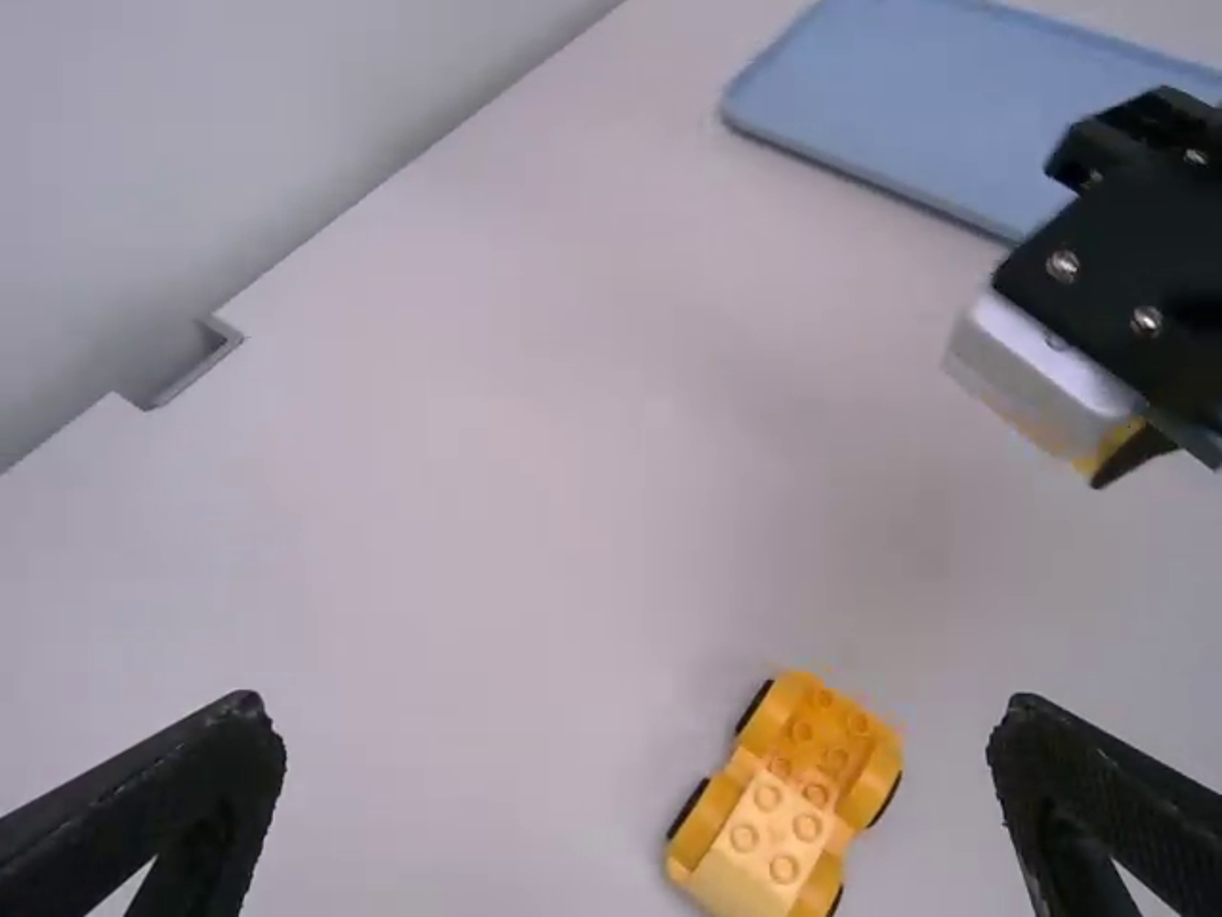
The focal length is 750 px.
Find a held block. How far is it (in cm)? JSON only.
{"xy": [1051, 390], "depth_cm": 15.8}
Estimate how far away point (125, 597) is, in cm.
33.5
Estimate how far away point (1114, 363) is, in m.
0.153
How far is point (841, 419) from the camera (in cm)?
39.7
